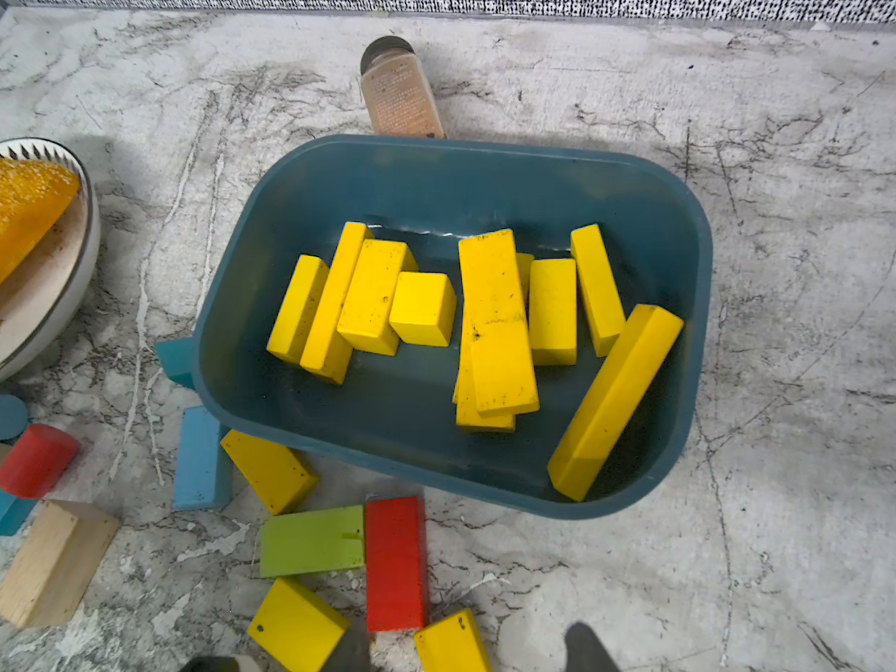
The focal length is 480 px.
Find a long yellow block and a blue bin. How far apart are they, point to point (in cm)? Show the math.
Long yellow block: pixel (291, 331), depth ≈ 28.3 cm
Blue bin: pixel (429, 193), depth ≈ 28.5 cm
Gap across the image ≈ 11.1 cm
Depth gap = 28.5 - 28.3 = 0.2 cm
Straight-line distance = sqrt(gap across the image^2 + depth gap^2) = sqrt(11.1^2 + 0.2^2) = 11.1 cm
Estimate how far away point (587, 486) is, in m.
0.23
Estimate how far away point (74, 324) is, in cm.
36.5
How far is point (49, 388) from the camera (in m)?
0.35
